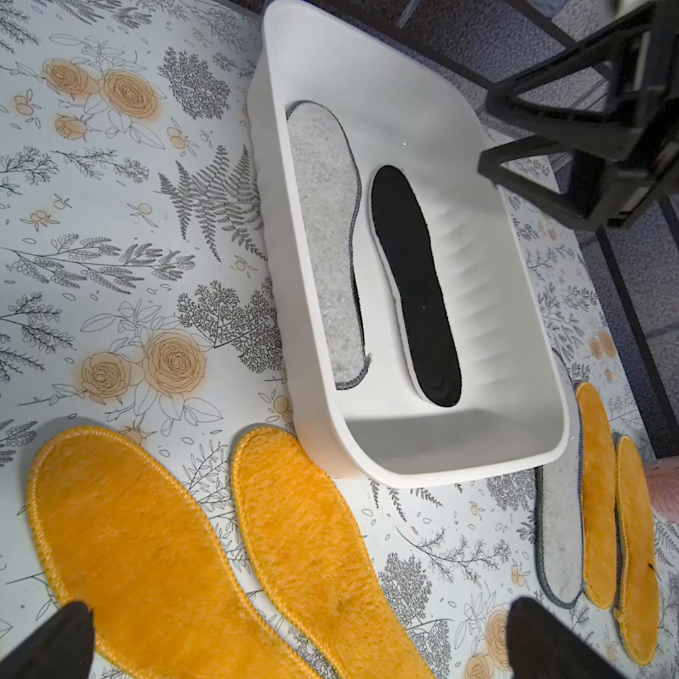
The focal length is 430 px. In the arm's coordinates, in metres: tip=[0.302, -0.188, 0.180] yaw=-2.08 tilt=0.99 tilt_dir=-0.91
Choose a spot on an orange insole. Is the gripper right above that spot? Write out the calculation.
Orange insole: at (126, 538)
Where the gripper would land: (141, 592)
Offset right in the image ~ -0.011 m
Offset up in the image ~ 0.025 m
Image right, in the arm's axes = (cos(yaw), sin(yaw)) = (cos(-2.08), sin(-2.08)) = (-0.487, -0.873)
Image up, in the arm's axes = (-sin(yaw), cos(yaw)) = (0.873, -0.487)
Move = offset right * image right + offset up * image up = -0.011 * (-0.487, -0.873) + 0.025 * (0.873, -0.487) = (0.027, -0.003) m
Target = tip + move = (0.302, -0.188) + (0.027, -0.003) = (0.329, -0.191) m
Length of the move = sqrt(0.027**2 + (-0.003)**2) = 0.027 m
Lined up (within 0.02 m)? 0.027 >= 0.02, so no
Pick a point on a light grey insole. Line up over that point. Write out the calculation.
Light grey insole: at (323, 162)
Where the gripper would land: (141, 592)
Offset right in the image ~ 0.105 m
Offset up in the image ~ 0.315 m
Image right, in the arm's axes = (cos(yaw), sin(yaw)) = (cos(-2.08), sin(-2.08)) = (-0.487, -0.873)
Image up, in the arm's axes = (-sin(yaw), cos(yaw)) = (0.873, -0.487)
Move = offset right * image right + offset up * image up = 0.105 * (-0.487, -0.873) + 0.315 * (0.873, -0.487) = (0.224, -0.245) m
Target = tip + move = (0.302, -0.188) + (0.224, -0.245) = (0.526, -0.433) m
Length of the move = sqrt(0.224**2 + (-0.245)**2) = 0.332 m
Lined up already (within 0.02 m)? 0.332 >= 0.02, so no
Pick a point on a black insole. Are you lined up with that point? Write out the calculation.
Black insole: at (399, 225)
Where the gripper would land: (141, 592)
Offset right in the image ~ 0.196 m
Offset up in the image ~ 0.296 m
Image right, in the arm's axes = (cos(yaw), sin(yaw)) = (cos(-2.08), sin(-2.08)) = (-0.487, -0.873)
Image up, in the arm's axes = (-sin(yaw), cos(yaw)) = (0.873, -0.487)
Move = offset right * image right + offset up * image up = 0.196 * (-0.487, -0.873) + 0.296 * (0.873, -0.487) = (0.163, -0.315) m
Target = tip + move = (0.302, -0.188) + (0.163, -0.315) = (0.465, -0.503) m
Length of the move = sqrt(0.163**2 + (-0.315)**2) = 0.355 m
Lined up (within 0.02 m)? 0.355 >= 0.02, so no
